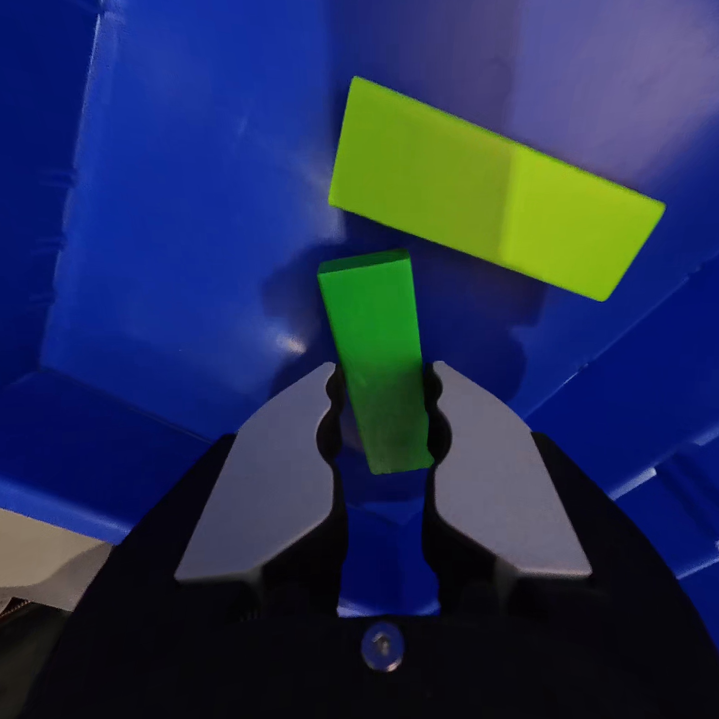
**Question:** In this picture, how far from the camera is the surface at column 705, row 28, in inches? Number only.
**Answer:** 3.7

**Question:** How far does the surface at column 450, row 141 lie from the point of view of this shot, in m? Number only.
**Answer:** 0.097

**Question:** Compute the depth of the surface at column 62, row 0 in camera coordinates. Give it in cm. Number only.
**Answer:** 9.7

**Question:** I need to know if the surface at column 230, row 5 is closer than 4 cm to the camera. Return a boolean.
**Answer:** false

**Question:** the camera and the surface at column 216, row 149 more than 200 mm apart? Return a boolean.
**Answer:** false

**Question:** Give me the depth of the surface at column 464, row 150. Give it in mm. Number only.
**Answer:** 97

